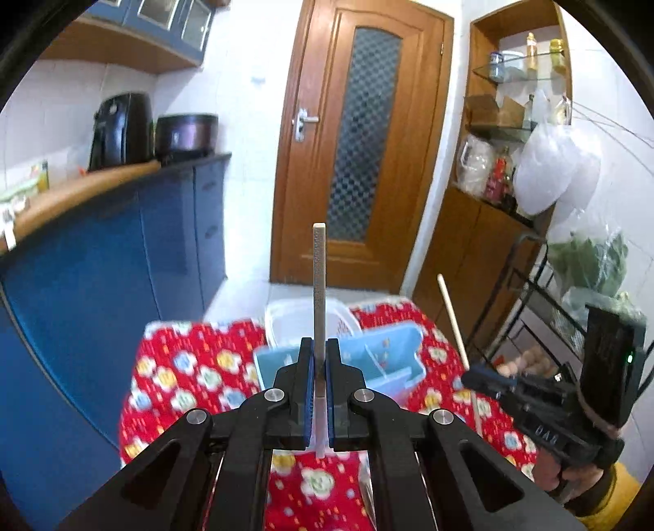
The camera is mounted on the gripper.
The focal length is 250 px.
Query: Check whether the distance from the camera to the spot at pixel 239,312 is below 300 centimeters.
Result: yes
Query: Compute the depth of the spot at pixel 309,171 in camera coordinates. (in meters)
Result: About 1.233 meters from the camera.
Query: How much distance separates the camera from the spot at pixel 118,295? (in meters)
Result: About 0.491 meters.
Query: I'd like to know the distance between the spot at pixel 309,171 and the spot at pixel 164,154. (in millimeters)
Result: Best guess: 733 millimeters.
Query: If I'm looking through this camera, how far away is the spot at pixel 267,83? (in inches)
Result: 38.7 inches, roughly.
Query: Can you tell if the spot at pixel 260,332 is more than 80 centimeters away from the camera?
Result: no
